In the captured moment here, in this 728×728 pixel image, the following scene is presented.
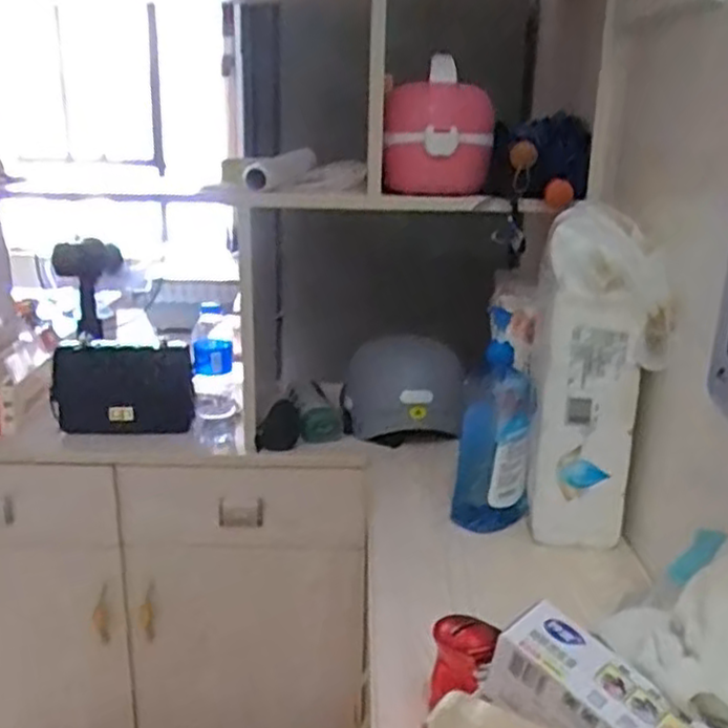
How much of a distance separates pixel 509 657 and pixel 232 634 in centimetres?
83.2

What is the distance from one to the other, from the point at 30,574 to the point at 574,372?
95.7 cm

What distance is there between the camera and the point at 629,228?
2.928 feet

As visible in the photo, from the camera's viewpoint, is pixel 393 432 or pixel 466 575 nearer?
pixel 466 575

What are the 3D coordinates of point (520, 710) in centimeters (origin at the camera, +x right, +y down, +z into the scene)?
(11.9, 26.2, 57.8)

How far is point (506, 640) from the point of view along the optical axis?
57.0 cm

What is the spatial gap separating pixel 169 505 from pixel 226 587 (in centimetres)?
17.6

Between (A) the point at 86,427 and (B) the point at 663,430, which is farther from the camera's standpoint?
(A) the point at 86,427

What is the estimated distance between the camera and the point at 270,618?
1291 millimetres

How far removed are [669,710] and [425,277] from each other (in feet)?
3.526

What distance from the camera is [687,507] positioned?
0.910 m

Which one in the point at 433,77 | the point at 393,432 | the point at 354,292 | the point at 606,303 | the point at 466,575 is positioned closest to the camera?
the point at 606,303

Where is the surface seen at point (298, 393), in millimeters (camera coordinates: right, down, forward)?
(-123, 56, 1441)

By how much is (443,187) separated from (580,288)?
0.390m

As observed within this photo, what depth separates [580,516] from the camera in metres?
0.939

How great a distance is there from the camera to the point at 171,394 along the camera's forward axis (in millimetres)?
1265

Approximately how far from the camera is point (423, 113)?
1109 millimetres

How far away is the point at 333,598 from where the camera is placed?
50.04 inches

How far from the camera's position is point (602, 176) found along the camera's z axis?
1.078 m

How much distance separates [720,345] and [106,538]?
3.258 ft

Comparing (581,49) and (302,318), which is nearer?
(581,49)

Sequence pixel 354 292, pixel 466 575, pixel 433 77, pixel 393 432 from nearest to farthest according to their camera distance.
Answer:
pixel 466 575, pixel 433 77, pixel 393 432, pixel 354 292

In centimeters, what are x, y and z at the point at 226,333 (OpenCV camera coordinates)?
(-23.5, -5.3, 130.2)
